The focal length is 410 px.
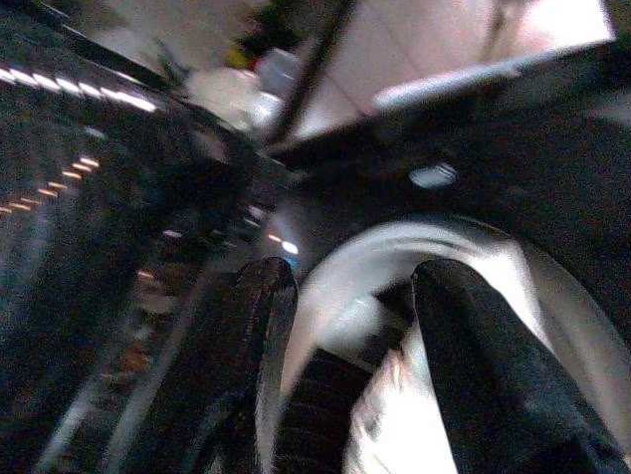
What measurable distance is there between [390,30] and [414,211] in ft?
2.282

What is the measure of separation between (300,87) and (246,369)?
0.896 meters

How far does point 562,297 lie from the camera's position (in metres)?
0.299

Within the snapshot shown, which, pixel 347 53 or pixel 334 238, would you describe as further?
pixel 347 53

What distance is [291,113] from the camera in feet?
2.870

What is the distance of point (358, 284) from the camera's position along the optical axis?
1.655 ft

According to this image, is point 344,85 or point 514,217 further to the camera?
point 344,85

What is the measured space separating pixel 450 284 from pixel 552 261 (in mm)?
283

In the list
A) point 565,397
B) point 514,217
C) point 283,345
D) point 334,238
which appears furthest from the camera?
point 334,238

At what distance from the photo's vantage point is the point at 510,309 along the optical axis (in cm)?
7.4

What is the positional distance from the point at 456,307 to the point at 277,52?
1.002 meters

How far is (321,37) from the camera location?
3.003 feet

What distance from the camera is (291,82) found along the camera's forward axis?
94.0cm

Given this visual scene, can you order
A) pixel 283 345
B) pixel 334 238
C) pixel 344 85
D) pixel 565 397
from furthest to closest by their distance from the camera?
1. pixel 344 85
2. pixel 334 238
3. pixel 283 345
4. pixel 565 397

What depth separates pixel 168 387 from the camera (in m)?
0.063

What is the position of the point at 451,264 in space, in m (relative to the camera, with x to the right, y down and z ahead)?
(0.032, 0.006, 0.093)

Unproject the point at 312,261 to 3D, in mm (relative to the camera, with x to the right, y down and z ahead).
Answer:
(-4, 31, 508)

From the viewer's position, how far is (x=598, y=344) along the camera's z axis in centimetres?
27.3

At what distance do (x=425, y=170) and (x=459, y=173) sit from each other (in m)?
0.034

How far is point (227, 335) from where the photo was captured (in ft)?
0.223

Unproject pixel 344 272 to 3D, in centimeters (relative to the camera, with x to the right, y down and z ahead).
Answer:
(3.7, 4.5, 50.1)

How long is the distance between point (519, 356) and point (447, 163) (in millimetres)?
339
